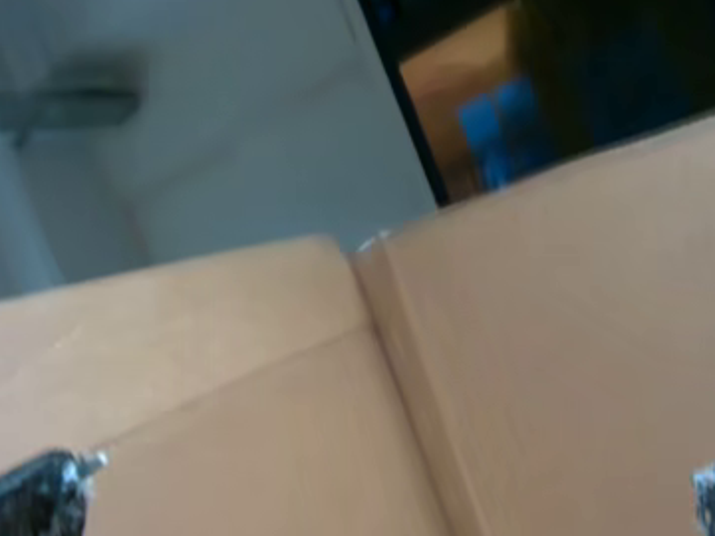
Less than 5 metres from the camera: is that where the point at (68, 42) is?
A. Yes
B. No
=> A
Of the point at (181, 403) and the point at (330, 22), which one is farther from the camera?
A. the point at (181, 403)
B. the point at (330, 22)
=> B
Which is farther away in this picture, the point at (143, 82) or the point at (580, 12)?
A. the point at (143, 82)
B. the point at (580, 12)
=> A
